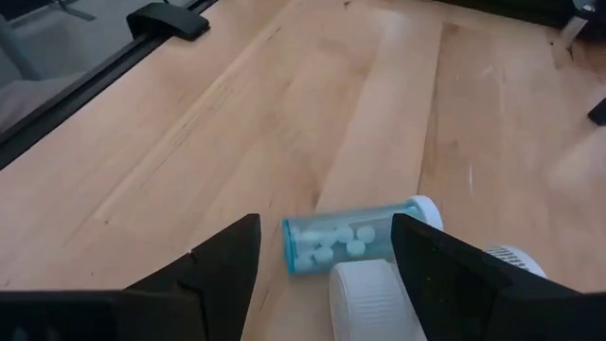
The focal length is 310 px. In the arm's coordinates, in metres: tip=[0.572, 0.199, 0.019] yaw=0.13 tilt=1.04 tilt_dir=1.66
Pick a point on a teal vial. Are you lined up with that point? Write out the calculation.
Teal vial: pixel (349, 240)
Spot straight below the gripper: (326, 238)
Gap right in the image: about 0.009 m
Gap up in the image: about 0.000 m
Image right, in the arm's axes = (cos(yaw), sin(yaw)) = (cos(0.13), sin(0.13)) = (0.992, 0.130)
Image up, in the arm's axes = (-sin(yaw), cos(yaw)) = (-0.130, 0.992)
Move = gap right * image right + gap up * image up = 0.009 * (0.992, 0.130) + 0.000 * (-0.130, 0.992) = (0.009, 0.001) m
Goal = tip + move = (0.572, 0.199) + (0.009, 0.001) = (0.581, 0.200) m
Length of the move = sqrt(0.009^2 + 0.001^2) = 0.009 m
Lined up (within 0.02 m)? 0.009 < 0.02, so yes
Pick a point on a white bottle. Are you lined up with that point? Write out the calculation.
White bottle: pixel (372, 302)
Spot straight below the gripper: (326, 238)
Gap right in the image: about 0.013 m
Gap up in the image: about -0.026 m
Image right, in the arm's axes = (cos(yaw), sin(yaw)) = (cos(0.13), sin(0.13)) = (0.992, 0.130)
Image up, in the arm's axes = (-sin(yaw), cos(yaw)) = (-0.130, 0.992)
Move = gap right * image right + gap up * image up = 0.013 * (0.992, 0.130) + (-0.026) * (-0.130, 0.992) = (0.016, -0.024) m
Goal = tip + move = (0.572, 0.199) + (0.016, -0.024) = (0.588, 0.175) m
Length of the move = sqrt(0.016^2 + (-0.024)^2) = 0.029 m
Lined up (within 0.02 m)? 0.029 >= 0.02, so no
